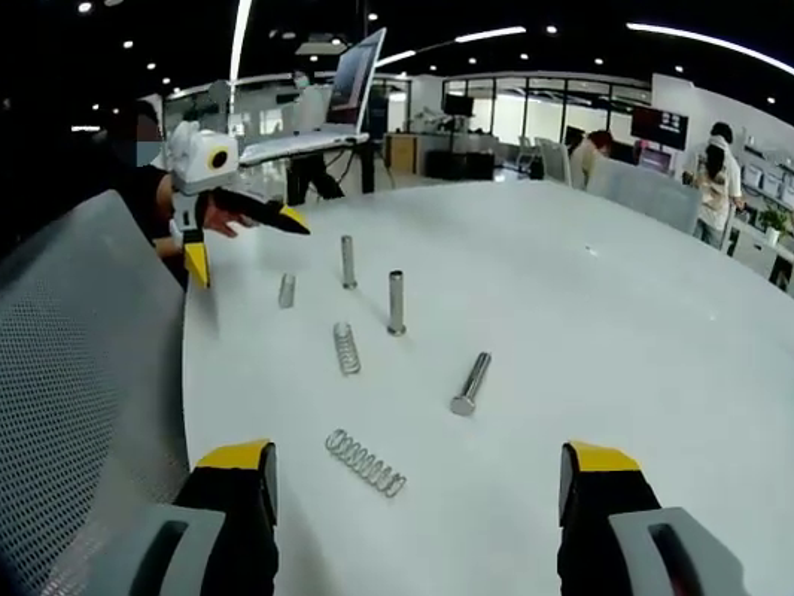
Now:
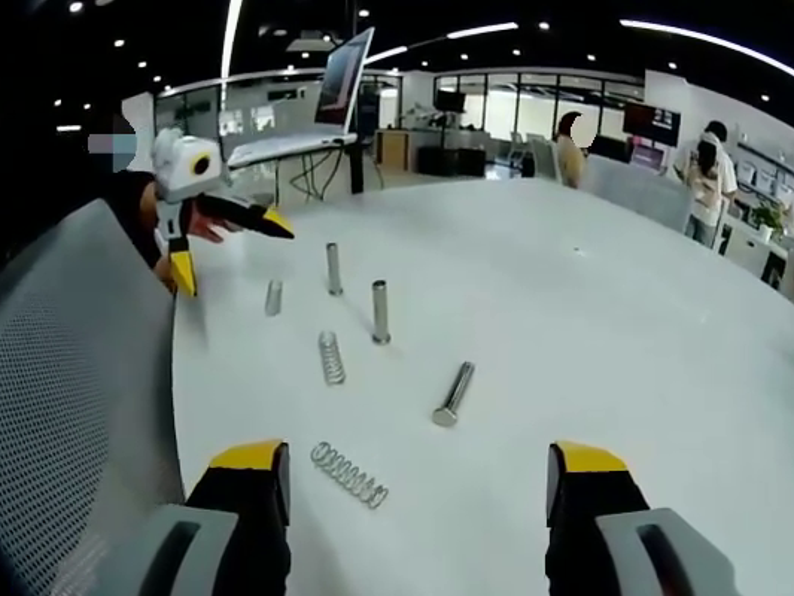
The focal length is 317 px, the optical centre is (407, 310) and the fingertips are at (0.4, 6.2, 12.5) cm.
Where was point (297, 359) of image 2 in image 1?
[311, 350]
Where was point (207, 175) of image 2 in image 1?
[225, 169]
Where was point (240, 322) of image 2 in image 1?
[253, 314]
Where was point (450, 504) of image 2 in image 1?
[468, 493]
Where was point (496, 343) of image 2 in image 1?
[511, 336]
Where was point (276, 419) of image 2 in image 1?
[289, 410]
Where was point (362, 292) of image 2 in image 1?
[376, 285]
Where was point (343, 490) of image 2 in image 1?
[358, 479]
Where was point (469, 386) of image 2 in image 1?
[486, 375]
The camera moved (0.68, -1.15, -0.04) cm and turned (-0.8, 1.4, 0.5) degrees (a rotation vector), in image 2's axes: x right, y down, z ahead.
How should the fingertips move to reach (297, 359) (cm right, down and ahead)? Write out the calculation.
Match in image 1: (311, 350)
Lens distortion: too large to triangulate
Depth by eye ≈ 25.6 cm
Right of the camera ≈ -9.4 cm
Down from the camera ≈ 4.2 cm
Offset = (right, down, depth) - fingertips = (-9.4, 4.2, 25.6) - (0.4, 6.2, 12.5) = (-9.8, -2.0, 13.1) cm
If I closed now, would that point be between the fingertips? no
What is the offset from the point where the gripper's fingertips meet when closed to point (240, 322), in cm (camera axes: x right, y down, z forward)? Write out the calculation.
Match in image 1: (253, 314)
Lens distortion: too large to triangulate
Depth by eye ≈ 29.8 cm
Right of the camera ≈ -17.4 cm
Down from the camera ≈ 1.2 cm
Offset = (right, down, depth) - fingertips = (-17.4, 1.2, 29.8) - (0.4, 6.2, 12.5) = (-17.8, -5.0, 17.3) cm
If I closed now, would that point be between the fingertips? no
